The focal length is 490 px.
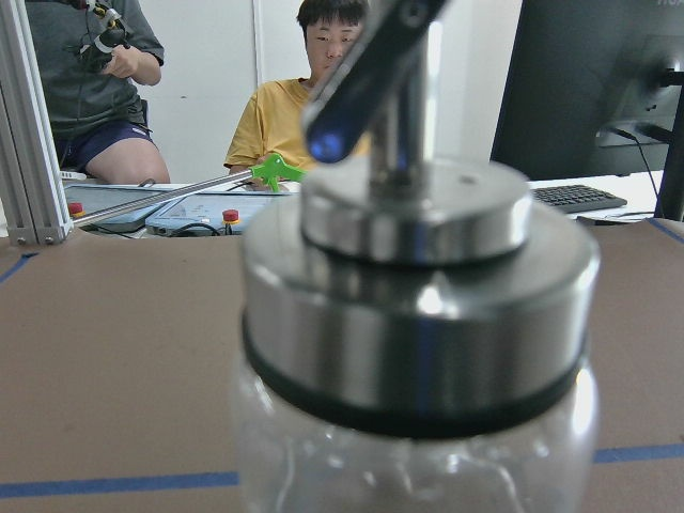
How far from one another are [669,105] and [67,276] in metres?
0.90

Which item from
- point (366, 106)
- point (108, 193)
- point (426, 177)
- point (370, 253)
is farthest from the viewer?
point (108, 193)

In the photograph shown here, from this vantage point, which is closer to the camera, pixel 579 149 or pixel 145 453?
pixel 145 453

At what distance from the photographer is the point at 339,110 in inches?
8.37

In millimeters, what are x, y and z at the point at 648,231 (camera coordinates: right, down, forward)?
(411, -32, 665)

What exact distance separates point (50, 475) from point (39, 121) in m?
0.42

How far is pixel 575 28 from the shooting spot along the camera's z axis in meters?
0.68

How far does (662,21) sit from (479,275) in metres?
0.69

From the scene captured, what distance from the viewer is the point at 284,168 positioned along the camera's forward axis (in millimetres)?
1088

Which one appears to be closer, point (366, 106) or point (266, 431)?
point (366, 106)

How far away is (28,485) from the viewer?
0.915ft

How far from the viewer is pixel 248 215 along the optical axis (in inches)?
37.75

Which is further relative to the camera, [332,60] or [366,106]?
[332,60]

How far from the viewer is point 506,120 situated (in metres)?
0.72

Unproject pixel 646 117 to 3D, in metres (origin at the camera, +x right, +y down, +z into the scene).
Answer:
(0.483, -0.220, 0.786)

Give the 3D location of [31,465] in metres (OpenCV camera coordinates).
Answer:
(-0.186, 0.126, 0.293)

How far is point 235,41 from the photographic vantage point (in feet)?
7.51

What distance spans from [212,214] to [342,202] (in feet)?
2.45

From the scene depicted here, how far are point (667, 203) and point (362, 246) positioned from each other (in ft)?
2.32

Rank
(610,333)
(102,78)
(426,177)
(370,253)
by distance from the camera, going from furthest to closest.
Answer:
(102,78) → (610,333) → (426,177) → (370,253)

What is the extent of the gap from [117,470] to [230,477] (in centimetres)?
6.8

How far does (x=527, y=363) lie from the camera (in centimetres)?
27.6

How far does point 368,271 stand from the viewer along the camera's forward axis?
25.5 centimetres
